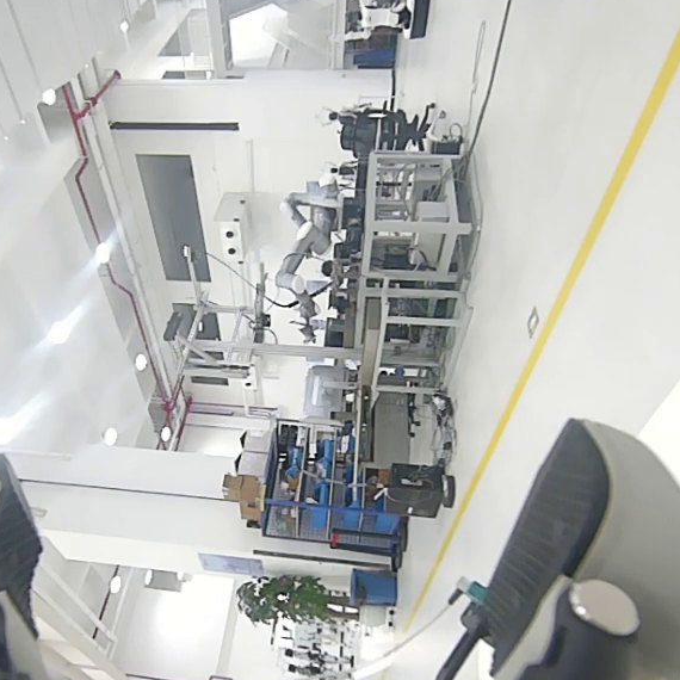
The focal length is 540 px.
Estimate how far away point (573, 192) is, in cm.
233.9
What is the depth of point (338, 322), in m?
5.118
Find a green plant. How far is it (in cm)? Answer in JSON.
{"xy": [280, 595], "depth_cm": 605.3}
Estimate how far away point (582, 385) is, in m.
2.112
